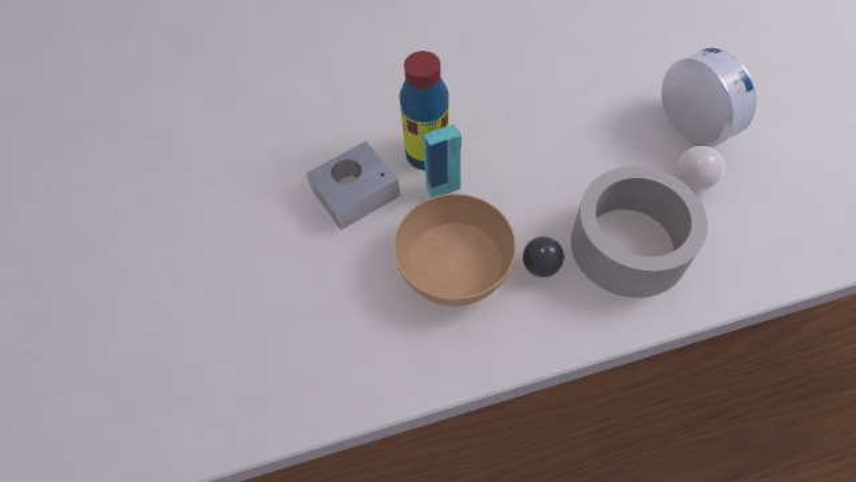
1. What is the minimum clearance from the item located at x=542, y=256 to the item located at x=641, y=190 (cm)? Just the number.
1.3
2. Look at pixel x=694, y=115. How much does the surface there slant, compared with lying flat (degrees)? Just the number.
90
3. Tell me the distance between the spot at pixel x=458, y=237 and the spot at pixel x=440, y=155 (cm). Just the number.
7.5
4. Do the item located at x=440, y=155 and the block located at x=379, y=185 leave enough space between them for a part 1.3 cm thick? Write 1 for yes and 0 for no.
1
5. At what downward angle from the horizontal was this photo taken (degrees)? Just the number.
59
